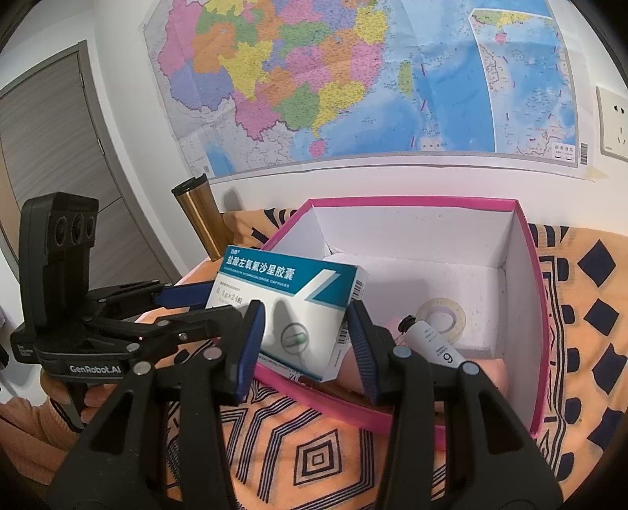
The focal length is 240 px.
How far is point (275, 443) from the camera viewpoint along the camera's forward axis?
182 mm

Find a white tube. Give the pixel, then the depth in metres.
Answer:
[432,341], 0.155 metres

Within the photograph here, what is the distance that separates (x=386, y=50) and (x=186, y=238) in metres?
1.127

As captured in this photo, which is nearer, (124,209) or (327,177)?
(327,177)

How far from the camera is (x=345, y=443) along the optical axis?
16.6 cm

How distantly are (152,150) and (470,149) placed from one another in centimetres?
102.7

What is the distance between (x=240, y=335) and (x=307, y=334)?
0.160 ft

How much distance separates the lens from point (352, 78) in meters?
0.269

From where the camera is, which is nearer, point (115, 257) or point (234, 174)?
point (234, 174)

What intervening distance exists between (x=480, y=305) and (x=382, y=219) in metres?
0.171

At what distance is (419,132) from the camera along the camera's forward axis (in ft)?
0.869

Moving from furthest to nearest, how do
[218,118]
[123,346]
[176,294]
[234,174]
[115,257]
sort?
[115,257]
[234,174]
[218,118]
[176,294]
[123,346]

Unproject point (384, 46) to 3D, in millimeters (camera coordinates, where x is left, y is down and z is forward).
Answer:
(-101, -252, 215)

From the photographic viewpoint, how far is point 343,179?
388 millimetres

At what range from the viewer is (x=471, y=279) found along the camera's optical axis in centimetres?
25.6

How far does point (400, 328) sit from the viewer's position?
0.600 ft

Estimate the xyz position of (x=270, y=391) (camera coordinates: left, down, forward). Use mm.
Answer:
(39, 164, 235)

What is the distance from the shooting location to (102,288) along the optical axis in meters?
0.158
